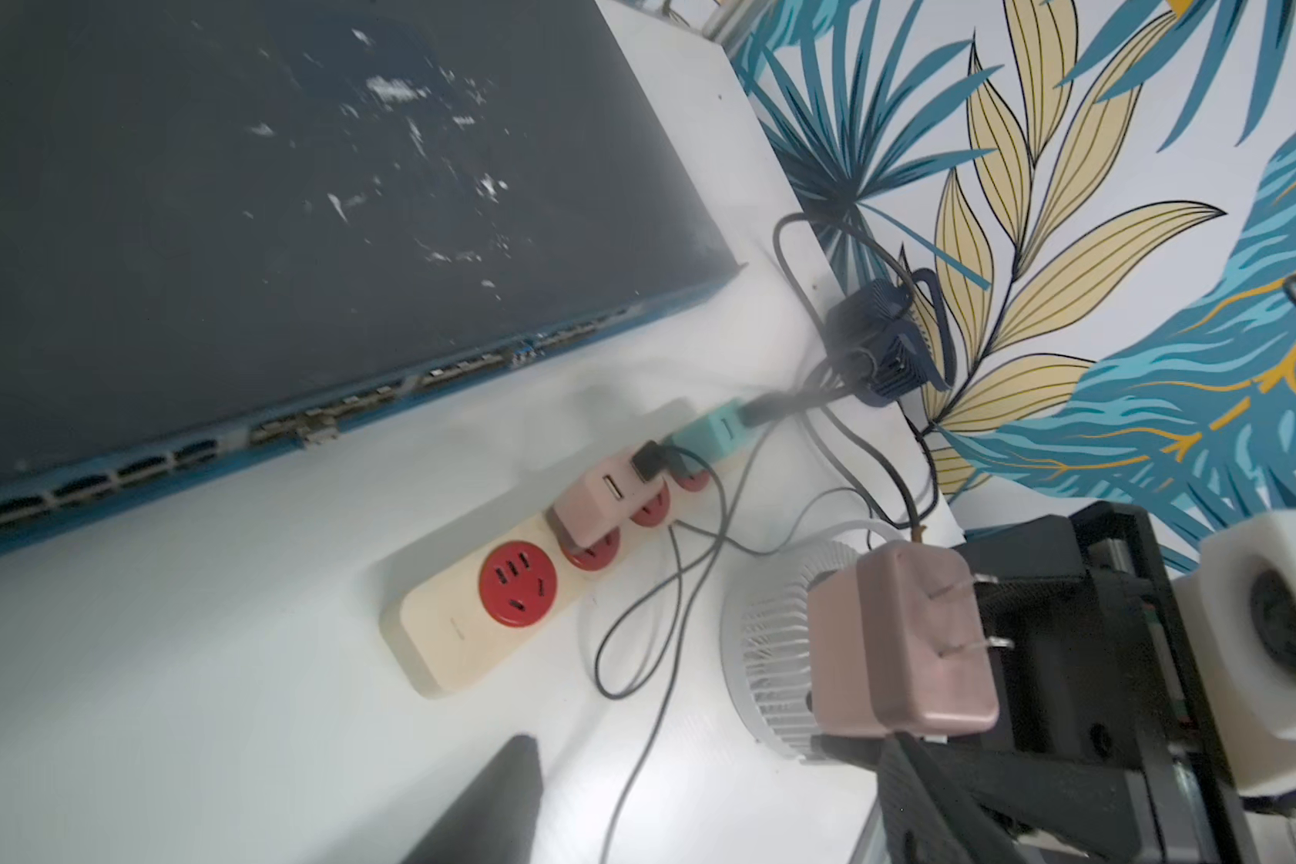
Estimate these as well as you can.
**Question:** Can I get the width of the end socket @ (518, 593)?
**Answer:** About 1.4 inches.

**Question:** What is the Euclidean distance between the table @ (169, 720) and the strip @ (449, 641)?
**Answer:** About 3.4 inches.

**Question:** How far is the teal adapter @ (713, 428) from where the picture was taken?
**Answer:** About 11.5 inches.

